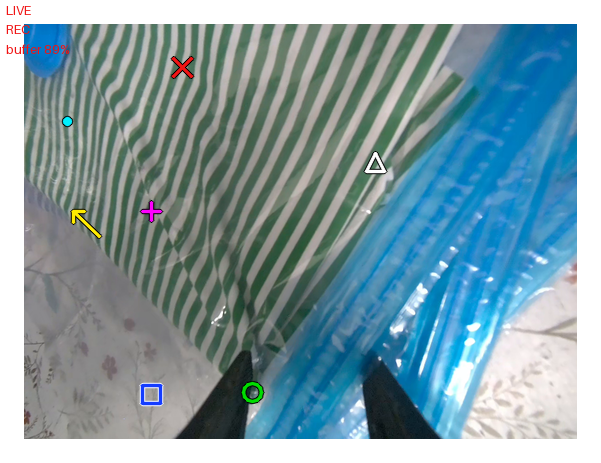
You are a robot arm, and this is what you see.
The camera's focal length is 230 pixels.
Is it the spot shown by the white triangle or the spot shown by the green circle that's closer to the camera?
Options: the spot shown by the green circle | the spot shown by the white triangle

the spot shown by the white triangle

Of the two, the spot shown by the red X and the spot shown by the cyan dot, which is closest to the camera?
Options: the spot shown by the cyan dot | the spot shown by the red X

the spot shown by the red X

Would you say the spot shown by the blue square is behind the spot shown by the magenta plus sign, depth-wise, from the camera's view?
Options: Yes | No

Yes

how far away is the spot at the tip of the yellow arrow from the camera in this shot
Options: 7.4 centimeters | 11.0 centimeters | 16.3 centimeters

16.3 centimeters

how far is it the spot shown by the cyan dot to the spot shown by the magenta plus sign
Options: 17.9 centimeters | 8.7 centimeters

8.7 centimeters

